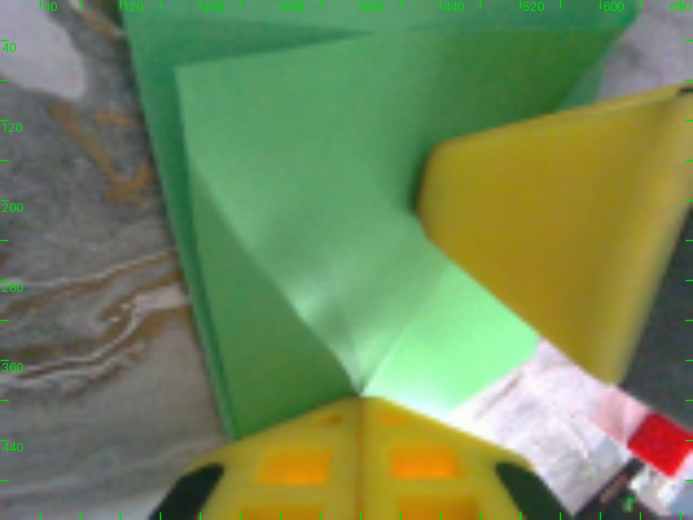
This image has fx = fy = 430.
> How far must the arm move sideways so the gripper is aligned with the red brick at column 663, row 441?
22.6cm right
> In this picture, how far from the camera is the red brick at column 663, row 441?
30.9cm
